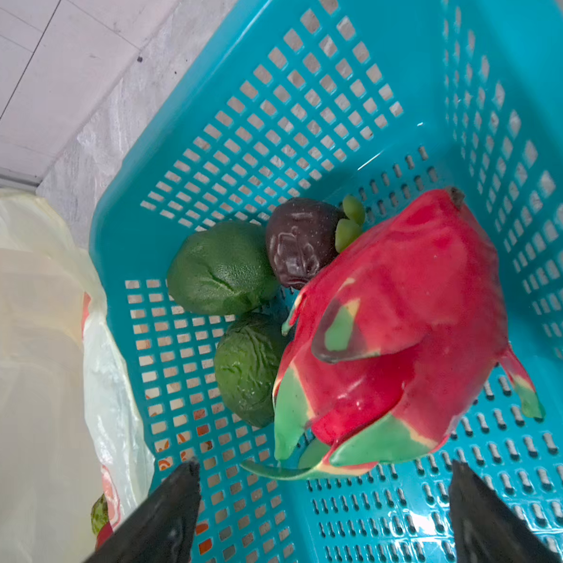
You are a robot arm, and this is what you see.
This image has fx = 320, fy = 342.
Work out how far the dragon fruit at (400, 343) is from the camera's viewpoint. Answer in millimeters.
104 millimeters
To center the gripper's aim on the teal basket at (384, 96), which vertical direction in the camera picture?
up
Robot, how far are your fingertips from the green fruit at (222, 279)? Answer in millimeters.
148 millimeters
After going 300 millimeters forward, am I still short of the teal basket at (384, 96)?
no
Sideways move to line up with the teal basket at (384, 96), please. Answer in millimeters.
right 31 millimeters
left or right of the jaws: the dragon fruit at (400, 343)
right
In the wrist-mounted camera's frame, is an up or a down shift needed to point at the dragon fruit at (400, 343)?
up
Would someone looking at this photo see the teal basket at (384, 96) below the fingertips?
no
